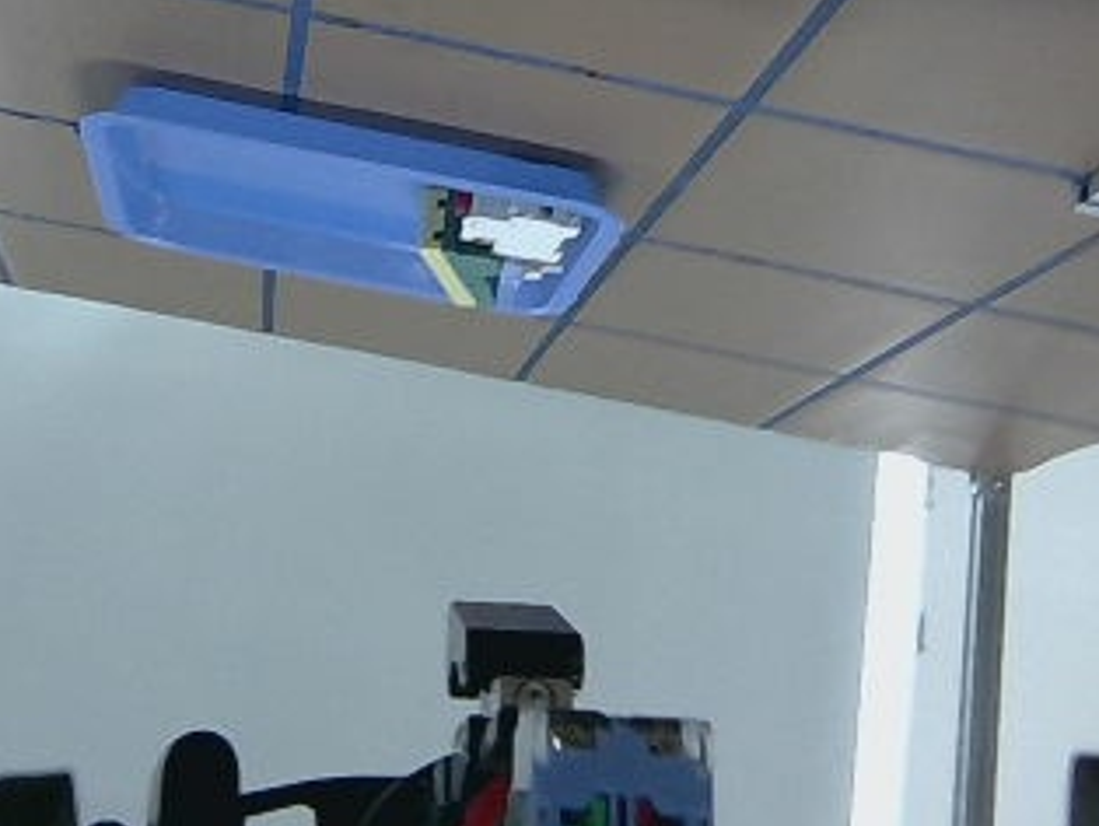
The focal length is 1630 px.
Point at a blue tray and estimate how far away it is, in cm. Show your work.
Location: (201, 176)
Edges: (90, 155), (606, 251)
Span in pixels = sqrt((606 - 90)**2 + (251 - 155)**2) = 525 px
True span ~ 33.0 cm
Depth = focal length * true span / span in pixels = 1630 * 33.0 / 525 = 102.5 cm
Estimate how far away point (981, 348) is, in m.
1.201
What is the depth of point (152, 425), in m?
2.437
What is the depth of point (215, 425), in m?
2.445
